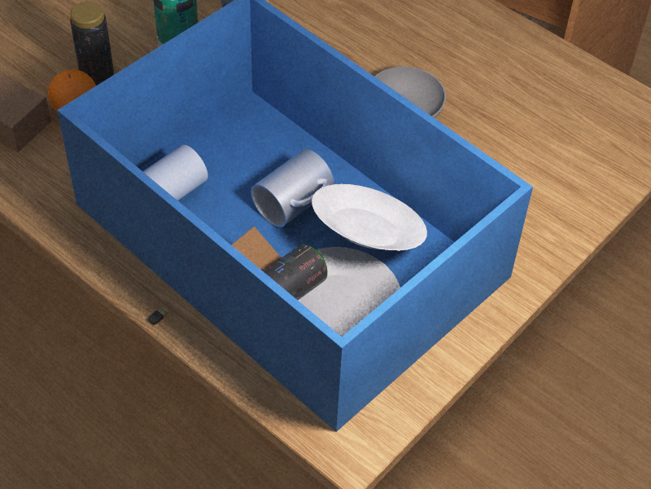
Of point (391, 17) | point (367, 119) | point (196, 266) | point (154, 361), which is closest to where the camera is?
point (196, 266)

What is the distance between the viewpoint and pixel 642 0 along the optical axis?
2.877m

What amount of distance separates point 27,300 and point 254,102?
961mm

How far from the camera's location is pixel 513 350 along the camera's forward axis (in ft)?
9.166

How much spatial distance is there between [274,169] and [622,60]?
1.281m

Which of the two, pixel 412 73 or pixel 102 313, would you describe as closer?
pixel 412 73

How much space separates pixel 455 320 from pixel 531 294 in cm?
14.5

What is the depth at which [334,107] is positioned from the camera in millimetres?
2021

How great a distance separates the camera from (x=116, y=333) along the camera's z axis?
109.95 inches

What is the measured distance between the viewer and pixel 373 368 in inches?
67.92

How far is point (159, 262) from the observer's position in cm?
189.4

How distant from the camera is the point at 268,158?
6.849 ft

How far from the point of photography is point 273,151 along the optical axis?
2.098 meters

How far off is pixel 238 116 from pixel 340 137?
20.6cm

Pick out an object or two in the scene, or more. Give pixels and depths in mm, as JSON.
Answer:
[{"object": "box", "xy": [20, 113], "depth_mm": 2057}, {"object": "jar", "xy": [91, 41], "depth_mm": 2097}]

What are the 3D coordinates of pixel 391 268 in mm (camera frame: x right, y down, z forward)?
(106, 38, 1949)

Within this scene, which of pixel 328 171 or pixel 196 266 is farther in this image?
pixel 328 171

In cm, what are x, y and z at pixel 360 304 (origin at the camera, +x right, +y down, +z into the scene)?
(5.4, 9.3, 189.9)
